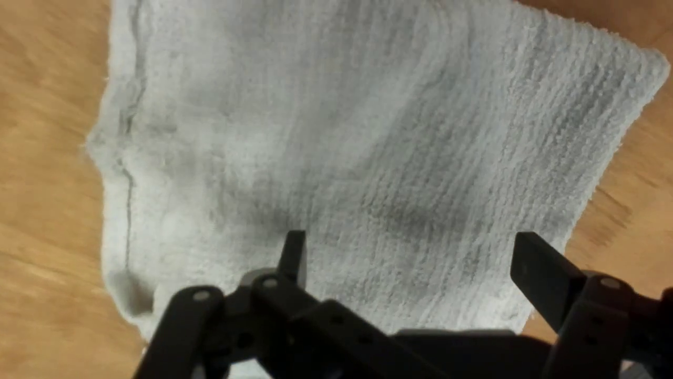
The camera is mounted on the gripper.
Operator: Which is nearer to us in this shot, the surface at <38, 297> or the surface at <297, 95>?
Robot: For the surface at <38, 297> versus the surface at <297, 95>, closer to the camera is the surface at <297, 95>.
Operator: I wonder if the surface at <217, 91> is further away from the camera than the surface at <371, 297>. Return a boolean.
Robot: False
Operator: distance camera the surface at <149, 66>
No need to be exact.
Robot: In this image, the depth of the surface at <149, 66> is roughly 13 cm.
Operator: How much distance separates the camera from the surface at <303, 52>? No need to be exact.
Robot: The depth at the surface at <303, 52> is 13 cm.
Operator: Distance of the surface at <8, 150> from the lens? No need to be exact.
Robot: The surface at <8, 150> lies at roughly 15 cm from the camera.
